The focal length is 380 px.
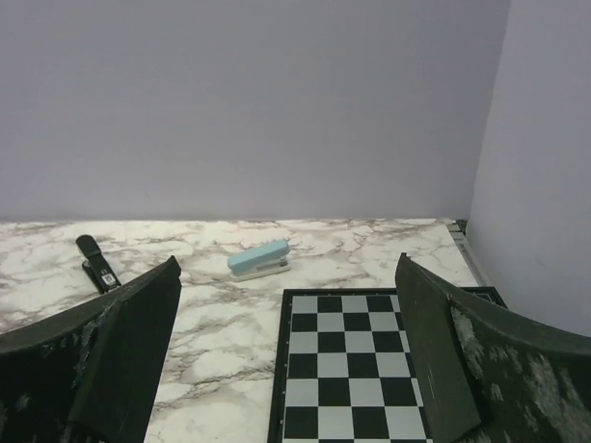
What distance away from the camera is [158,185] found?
0.79m

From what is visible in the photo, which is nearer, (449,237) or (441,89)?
(441,89)

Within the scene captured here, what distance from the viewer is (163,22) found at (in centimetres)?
63.6

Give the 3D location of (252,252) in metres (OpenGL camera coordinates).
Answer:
(-0.072, -0.052, -0.631)

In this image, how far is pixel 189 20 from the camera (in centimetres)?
63.2

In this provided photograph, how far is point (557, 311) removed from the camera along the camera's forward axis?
484mm

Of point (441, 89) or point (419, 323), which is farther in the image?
point (441, 89)

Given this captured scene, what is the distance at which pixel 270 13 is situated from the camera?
620mm

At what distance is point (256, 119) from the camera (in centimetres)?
71.3

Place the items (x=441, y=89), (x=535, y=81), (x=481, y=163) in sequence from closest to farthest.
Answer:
(x=535, y=81) → (x=441, y=89) → (x=481, y=163)

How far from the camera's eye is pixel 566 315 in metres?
0.47

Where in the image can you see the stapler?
(95, 261)

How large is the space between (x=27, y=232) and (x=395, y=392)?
800mm

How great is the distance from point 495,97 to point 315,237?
0.41 metres

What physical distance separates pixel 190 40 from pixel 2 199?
1.852 ft

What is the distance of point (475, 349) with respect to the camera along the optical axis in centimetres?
8.1

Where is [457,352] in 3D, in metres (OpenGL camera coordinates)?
(0.039, -0.032, -0.090)

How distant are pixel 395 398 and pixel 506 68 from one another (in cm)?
54.9
